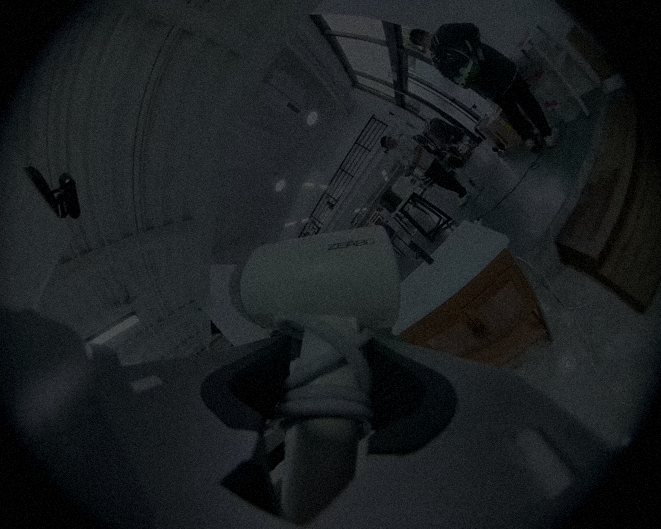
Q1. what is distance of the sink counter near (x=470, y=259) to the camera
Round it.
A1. Estimated at 0.5 m.

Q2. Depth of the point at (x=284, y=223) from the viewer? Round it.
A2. 8.3 m from the camera.

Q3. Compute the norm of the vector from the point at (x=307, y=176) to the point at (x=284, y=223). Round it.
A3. Close to 2.9 m.

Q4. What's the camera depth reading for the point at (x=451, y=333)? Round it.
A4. 0.5 m from the camera.

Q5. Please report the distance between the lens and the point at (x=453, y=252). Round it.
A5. About 0.6 m.

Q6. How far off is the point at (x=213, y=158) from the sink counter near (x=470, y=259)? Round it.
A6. Just about 1.9 m.

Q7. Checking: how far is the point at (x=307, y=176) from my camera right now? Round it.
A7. 6.7 m or so.

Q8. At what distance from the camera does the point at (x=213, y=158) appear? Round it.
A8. The point at (x=213, y=158) sits about 1.0 m away.

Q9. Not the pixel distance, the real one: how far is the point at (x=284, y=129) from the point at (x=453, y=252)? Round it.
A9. Just about 6.3 m.

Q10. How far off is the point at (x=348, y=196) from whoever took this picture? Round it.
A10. It's roughly 5.8 m from the lens.

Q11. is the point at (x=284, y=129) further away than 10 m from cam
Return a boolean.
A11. False

